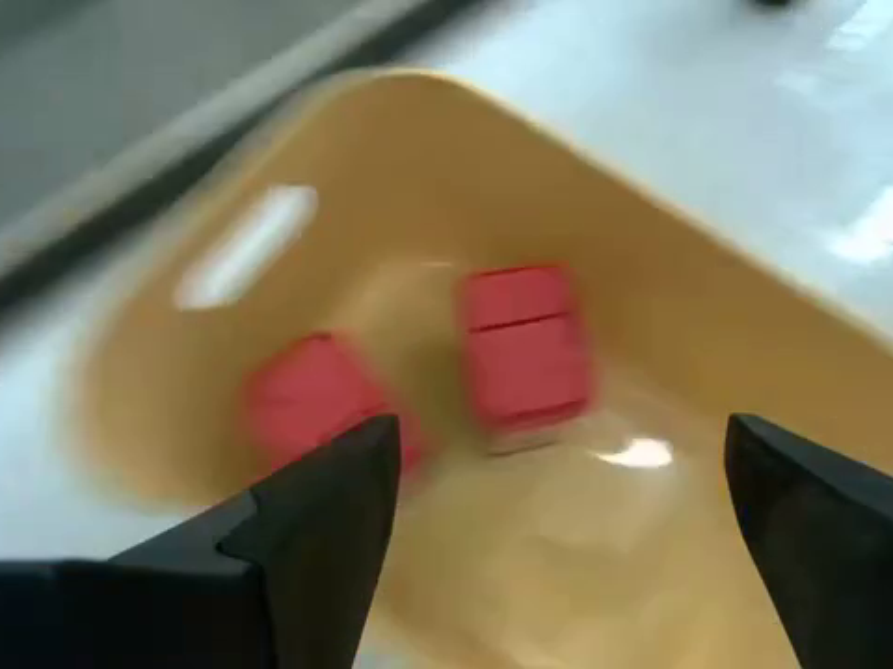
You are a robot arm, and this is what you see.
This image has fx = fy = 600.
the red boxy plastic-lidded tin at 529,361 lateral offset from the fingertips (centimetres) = left: 0.5
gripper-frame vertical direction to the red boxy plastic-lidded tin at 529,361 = down
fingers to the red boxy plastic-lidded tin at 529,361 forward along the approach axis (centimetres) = 11.6
